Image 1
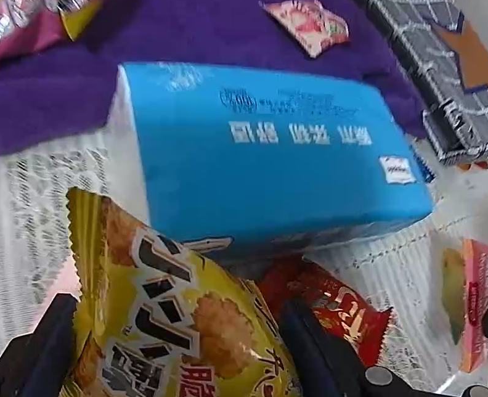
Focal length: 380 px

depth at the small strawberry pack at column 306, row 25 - 29.5 cm
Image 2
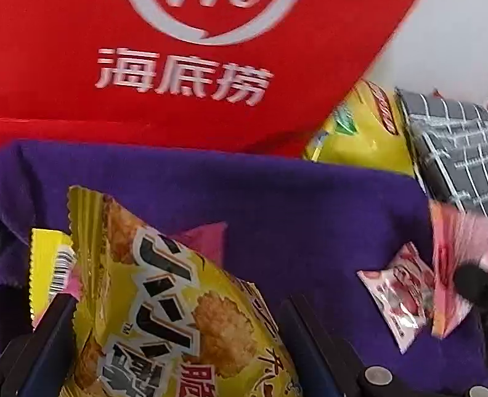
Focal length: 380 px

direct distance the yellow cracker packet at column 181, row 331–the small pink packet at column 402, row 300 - 22.6 cm
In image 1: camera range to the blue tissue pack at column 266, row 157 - 15.1 cm
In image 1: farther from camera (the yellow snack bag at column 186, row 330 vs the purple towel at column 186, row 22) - the purple towel
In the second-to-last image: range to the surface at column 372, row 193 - 17.0 cm
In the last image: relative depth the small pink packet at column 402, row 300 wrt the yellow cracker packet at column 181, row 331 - 17.7 cm
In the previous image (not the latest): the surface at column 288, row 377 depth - 8.5 cm
